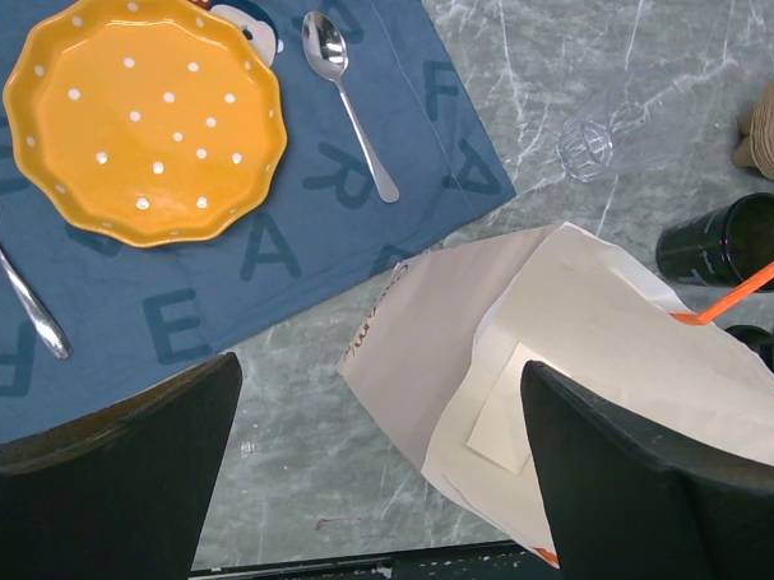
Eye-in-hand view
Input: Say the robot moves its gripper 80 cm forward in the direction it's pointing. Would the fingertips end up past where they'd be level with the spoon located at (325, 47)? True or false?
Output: True
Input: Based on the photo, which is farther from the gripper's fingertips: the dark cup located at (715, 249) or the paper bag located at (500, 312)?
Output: The dark cup
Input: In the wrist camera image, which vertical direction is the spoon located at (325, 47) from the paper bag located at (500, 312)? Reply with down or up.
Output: Up
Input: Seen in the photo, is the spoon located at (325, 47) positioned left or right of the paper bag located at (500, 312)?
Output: Left
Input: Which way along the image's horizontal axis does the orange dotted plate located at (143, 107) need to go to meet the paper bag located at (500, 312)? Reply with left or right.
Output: Right
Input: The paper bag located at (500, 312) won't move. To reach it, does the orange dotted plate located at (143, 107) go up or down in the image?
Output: Down
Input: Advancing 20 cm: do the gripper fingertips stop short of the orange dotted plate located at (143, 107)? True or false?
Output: True
